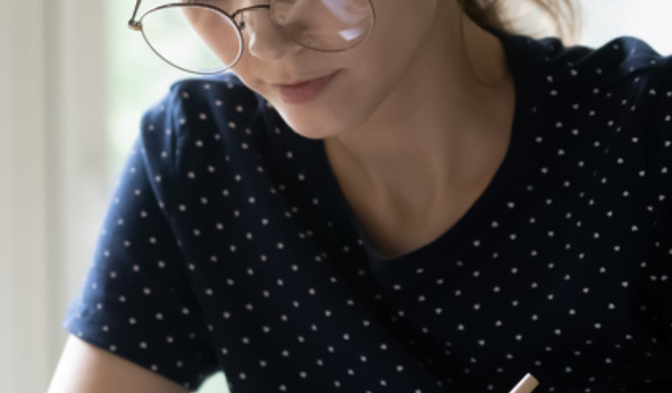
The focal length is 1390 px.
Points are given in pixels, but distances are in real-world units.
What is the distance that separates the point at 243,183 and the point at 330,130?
0.17m

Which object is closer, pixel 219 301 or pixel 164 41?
pixel 219 301

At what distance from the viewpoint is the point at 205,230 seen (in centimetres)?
120

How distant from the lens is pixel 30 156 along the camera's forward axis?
2154 millimetres

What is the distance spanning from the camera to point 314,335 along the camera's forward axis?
1165mm

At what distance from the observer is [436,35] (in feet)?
3.88

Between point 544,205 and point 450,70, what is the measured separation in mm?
149

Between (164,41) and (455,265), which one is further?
(164,41)

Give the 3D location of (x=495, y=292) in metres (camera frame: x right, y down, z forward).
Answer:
(0.13, 0.08, 1.11)

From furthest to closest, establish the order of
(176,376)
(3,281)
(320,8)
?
(3,281), (176,376), (320,8)

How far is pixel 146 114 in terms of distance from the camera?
1.27 m

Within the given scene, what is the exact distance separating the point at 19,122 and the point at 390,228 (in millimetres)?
1099

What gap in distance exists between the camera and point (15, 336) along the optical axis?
2.13 meters

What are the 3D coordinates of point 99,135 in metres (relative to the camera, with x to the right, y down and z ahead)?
(-0.37, -0.10, 2.16)

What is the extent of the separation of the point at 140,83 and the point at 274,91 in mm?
1220

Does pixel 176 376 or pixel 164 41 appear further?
pixel 164 41

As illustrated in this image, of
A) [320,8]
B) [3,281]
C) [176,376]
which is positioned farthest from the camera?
[3,281]

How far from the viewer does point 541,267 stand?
1112mm

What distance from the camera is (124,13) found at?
7.32 ft

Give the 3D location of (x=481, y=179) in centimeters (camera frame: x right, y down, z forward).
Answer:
(12, -1, 117)

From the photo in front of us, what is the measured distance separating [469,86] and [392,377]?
26 cm

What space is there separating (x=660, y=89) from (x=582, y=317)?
0.19 metres

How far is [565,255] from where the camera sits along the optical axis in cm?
110
